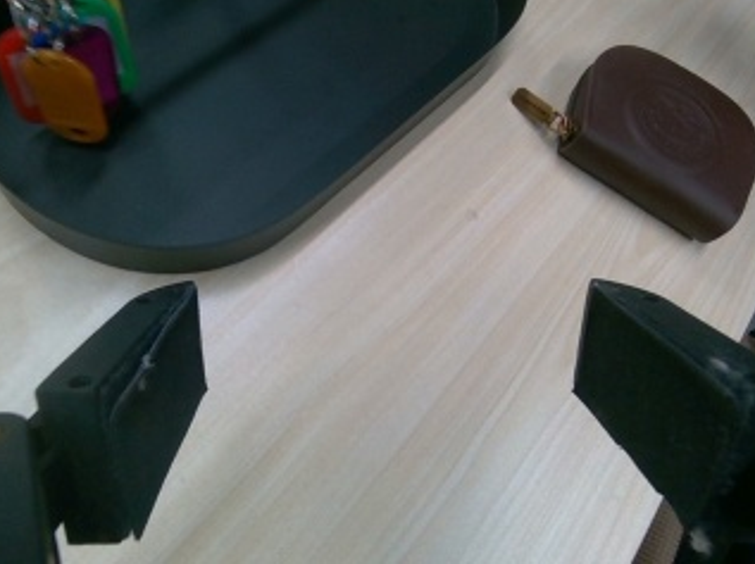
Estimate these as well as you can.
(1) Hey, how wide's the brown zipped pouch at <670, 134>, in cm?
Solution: 10.6 cm
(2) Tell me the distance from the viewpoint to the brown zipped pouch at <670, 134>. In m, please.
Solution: 0.271 m
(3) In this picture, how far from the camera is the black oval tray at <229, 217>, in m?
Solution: 0.220 m
